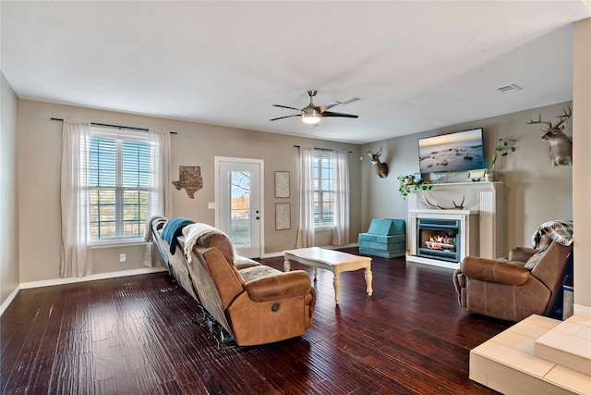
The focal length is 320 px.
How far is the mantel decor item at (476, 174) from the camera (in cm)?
593.0
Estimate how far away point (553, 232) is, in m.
3.029
